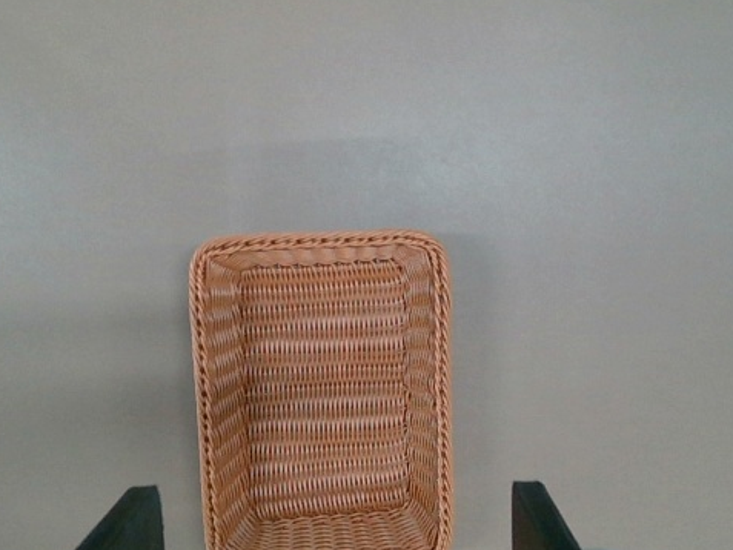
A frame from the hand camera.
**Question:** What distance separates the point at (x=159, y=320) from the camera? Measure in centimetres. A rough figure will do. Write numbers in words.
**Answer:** Sixty-two centimetres

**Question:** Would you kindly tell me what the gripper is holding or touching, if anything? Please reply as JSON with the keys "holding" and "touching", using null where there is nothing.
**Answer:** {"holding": null, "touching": null}

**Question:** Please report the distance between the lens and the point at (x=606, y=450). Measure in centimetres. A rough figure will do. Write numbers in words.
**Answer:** Sixty-four centimetres

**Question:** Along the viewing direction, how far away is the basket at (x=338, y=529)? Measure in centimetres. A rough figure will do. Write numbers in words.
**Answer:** Sixty-three centimetres

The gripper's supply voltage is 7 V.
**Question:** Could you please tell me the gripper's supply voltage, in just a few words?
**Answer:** 7 V

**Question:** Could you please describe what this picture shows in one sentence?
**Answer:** An empty, brown woven rectangular basket sits on a plain grey surface, with the two dark tips of a gripper visible at the bottom edge.

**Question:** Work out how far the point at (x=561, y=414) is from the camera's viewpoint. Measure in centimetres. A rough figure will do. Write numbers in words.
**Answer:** Sixty-three centimetres

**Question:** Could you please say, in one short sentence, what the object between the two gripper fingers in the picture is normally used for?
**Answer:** It is normally used for holding or storing small items.

